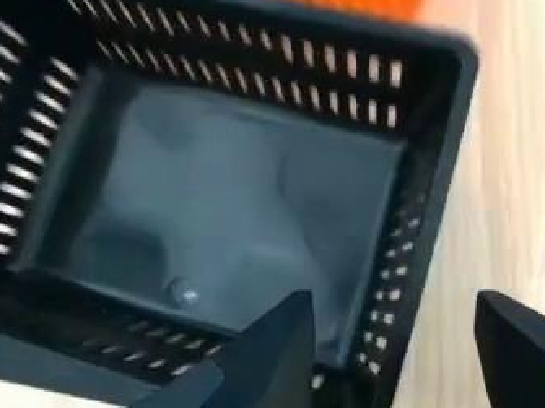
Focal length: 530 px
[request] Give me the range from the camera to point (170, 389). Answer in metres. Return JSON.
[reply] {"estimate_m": 0.067}
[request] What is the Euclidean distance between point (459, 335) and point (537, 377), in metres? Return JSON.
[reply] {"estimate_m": 0.255}
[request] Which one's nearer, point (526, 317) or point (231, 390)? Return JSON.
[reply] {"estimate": "point (231, 390)"}
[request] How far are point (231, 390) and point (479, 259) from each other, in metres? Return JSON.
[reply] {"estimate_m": 0.289}
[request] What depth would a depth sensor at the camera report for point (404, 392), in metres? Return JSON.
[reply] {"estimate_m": 0.312}
